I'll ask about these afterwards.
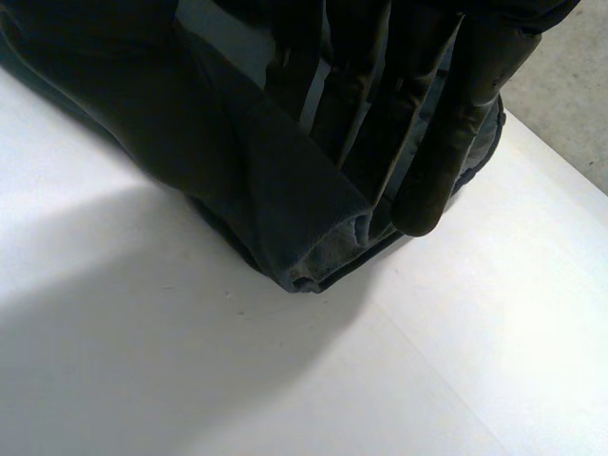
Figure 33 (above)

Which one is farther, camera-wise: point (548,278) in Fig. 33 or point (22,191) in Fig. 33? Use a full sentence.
Of point (548,278) in Fig. 33 and point (22,191) in Fig. 33, the one with the larger depth is point (548,278) in Fig. 33.

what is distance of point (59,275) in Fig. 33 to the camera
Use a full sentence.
Along the camera's viewing axis, point (59,275) in Fig. 33 is 106 mm out.

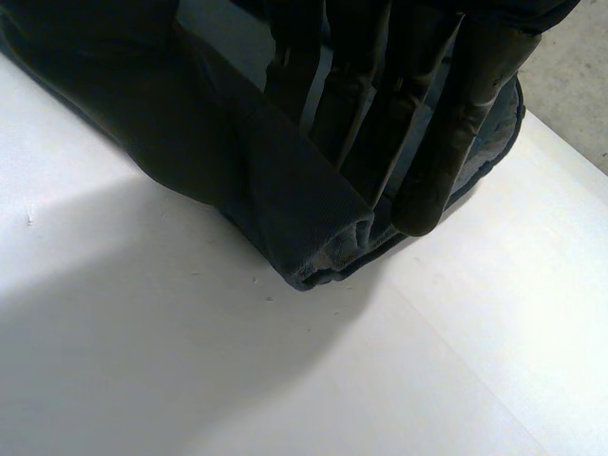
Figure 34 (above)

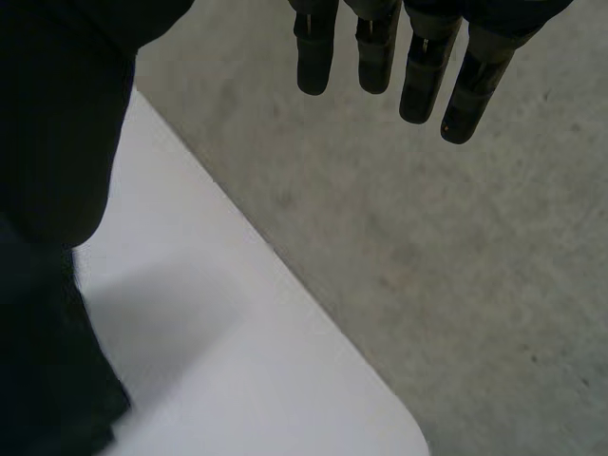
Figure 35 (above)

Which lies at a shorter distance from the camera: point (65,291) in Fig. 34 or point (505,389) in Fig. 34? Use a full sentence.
In the comparison between point (65,291) in Fig. 34 and point (505,389) in Fig. 34, the closer to the camera is point (65,291) in Fig. 34.

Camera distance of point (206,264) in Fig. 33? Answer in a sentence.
The distance between the camera and point (206,264) in Fig. 33 comes out to 129 mm.

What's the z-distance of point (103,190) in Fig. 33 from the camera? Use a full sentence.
The distance from the camera to point (103,190) in Fig. 33 is 127 mm.

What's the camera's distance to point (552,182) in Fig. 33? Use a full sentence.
The z-distance from the camera to point (552,182) in Fig. 33 is 409 mm.

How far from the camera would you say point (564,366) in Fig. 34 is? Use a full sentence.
Along the camera's viewing axis, point (564,366) in Fig. 34 is 180 mm out.

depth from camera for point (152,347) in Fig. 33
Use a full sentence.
Point (152,347) in Fig. 33 lies at roughly 106 mm from the camera.

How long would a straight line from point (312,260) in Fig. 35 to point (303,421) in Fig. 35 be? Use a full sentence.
As the crow flies, point (312,260) in Fig. 35 to point (303,421) in Fig. 35 is 279 mm.

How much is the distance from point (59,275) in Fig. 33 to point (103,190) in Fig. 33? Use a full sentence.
A straight line from point (59,275) in Fig. 33 to point (103,190) in Fig. 33 would be 34 mm long.

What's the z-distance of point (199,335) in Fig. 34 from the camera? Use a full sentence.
Looking through the camera, point (199,335) in Fig. 34 is about 108 mm away.

